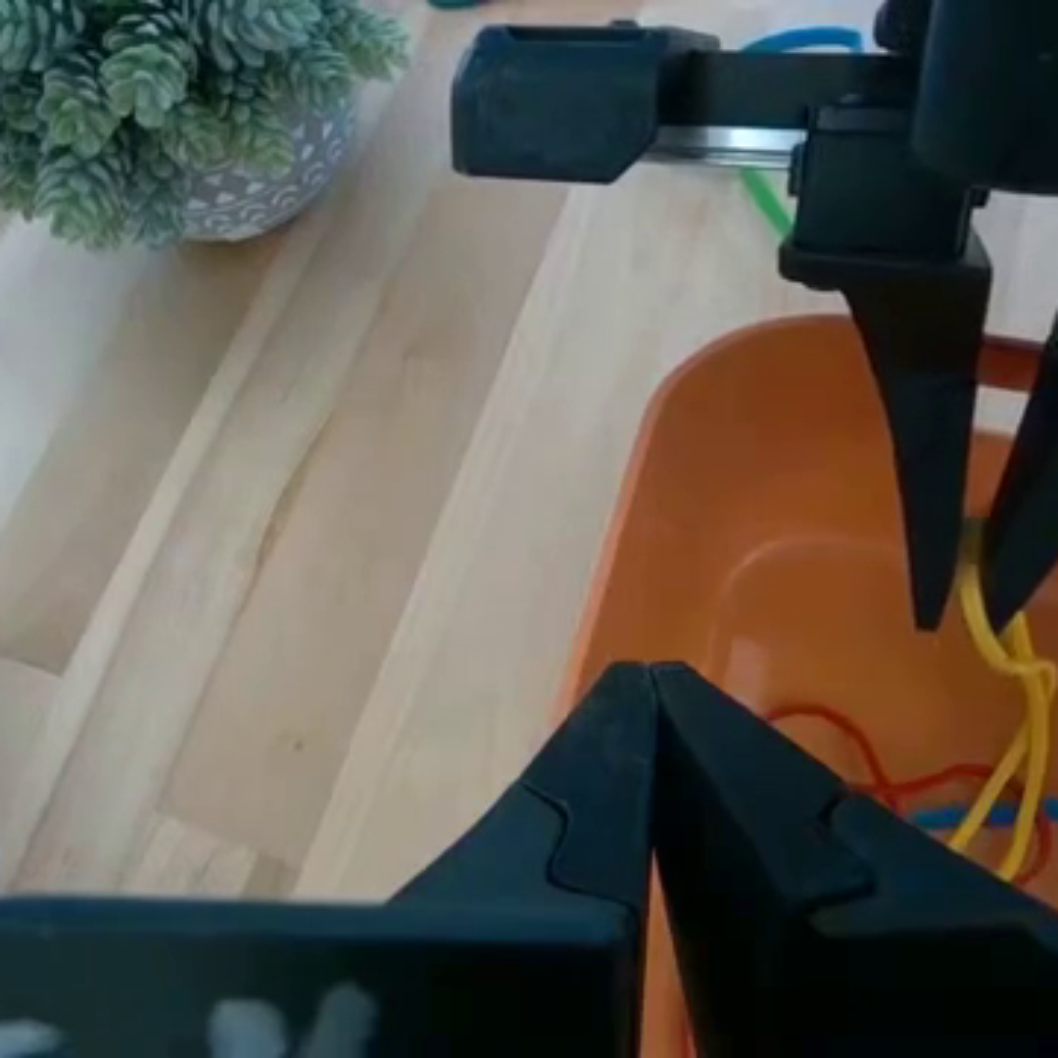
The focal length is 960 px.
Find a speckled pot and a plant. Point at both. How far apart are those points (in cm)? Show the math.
Speckled pot: at (242, 204), depth: about 29.9 cm
Plant: at (104, 98), depth: about 23.4 cm
Offset across the image: about 1.5 cm
Depth offset = 29.9 - 23.4 = 6.5 cm
Distance = sqrt(offset across the image^2 + depth offset^2) = sqrt(1.5^2 + 6.5^2) = 6.7 cm
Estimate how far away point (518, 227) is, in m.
0.317
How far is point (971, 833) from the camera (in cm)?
21.7
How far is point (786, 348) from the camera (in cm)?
19.5
